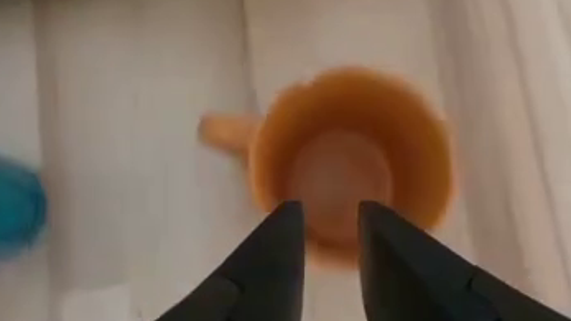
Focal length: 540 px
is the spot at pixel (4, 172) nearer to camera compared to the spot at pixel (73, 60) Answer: yep
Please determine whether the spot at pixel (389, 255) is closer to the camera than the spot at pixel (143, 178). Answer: yep
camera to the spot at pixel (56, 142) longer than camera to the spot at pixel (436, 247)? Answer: yep
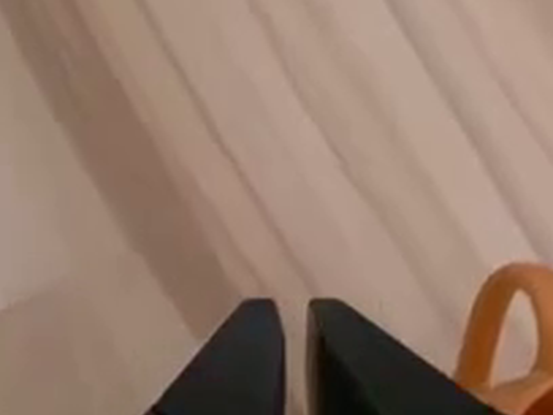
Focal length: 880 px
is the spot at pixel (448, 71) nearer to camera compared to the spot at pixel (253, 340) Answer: nope
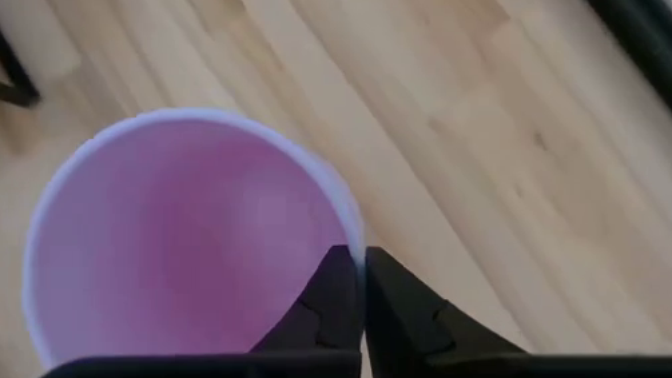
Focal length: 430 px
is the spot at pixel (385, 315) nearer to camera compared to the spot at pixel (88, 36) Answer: yep
